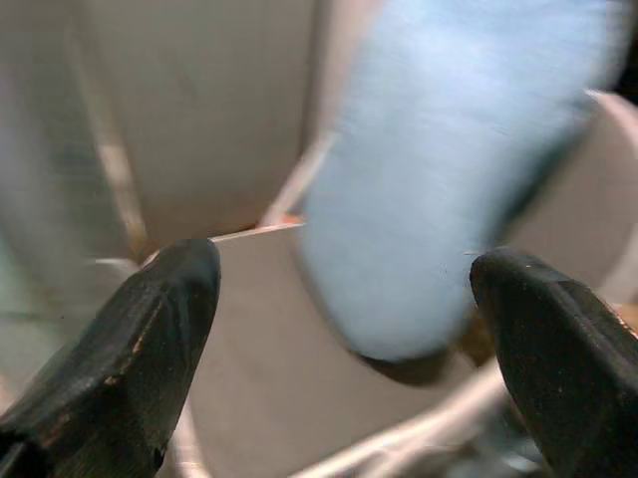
Input: Estimate the distance between the camera and point (501, 19). Use cm. Format: JSON
Output: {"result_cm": 38.3}
Input: Are the camera and point (494, 318) less than 4.4 cm apart? Format: JSON
Output: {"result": false}
Input: What's the z-distance of point (453, 37) from the camera? Use cm. Format: JSON
Output: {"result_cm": 41.9}
Input: Who's closer to the camera, point (551, 372) or point (419, 252)? Format: JSON
Output: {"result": "point (551, 372)"}
Input: Is point (514, 106) out past 18 cm from the camera? Format: JSON
Output: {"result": true}
Input: how far is point (453, 37) from point (494, 318) in real life
Use cm. Format: JSON
Output: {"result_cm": 41.0}
